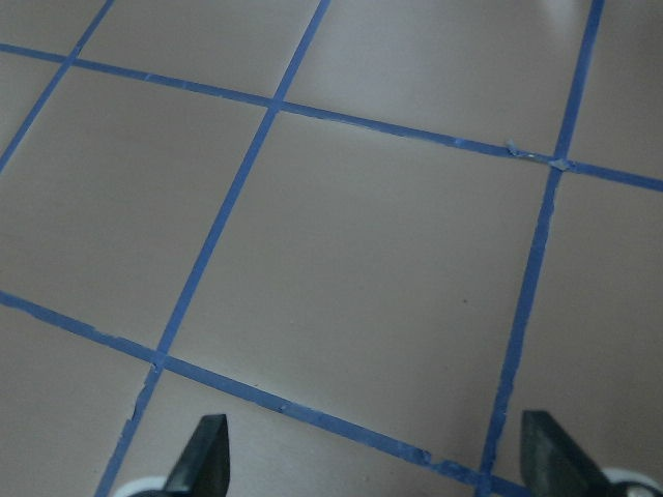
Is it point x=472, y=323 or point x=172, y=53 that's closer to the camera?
point x=472, y=323
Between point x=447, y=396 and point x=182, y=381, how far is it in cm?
about 19.1 cm
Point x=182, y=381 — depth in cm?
about 35.6 cm
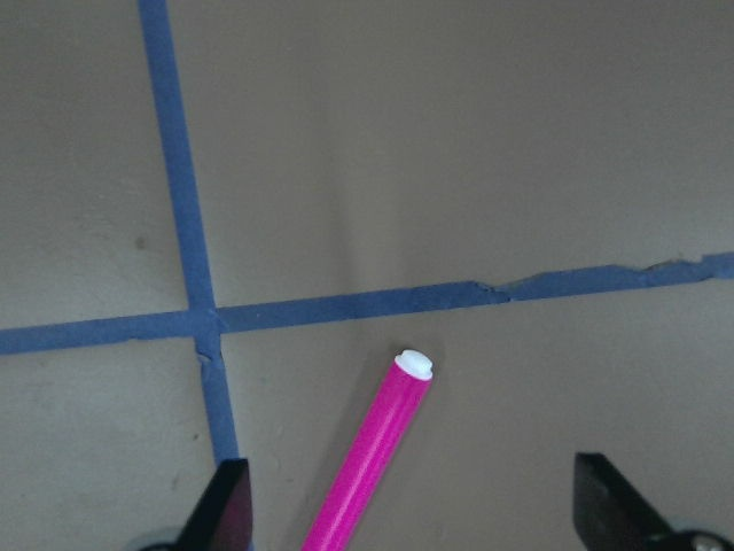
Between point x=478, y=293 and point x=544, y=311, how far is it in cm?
about 2.6 cm
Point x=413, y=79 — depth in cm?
about 18.7 cm
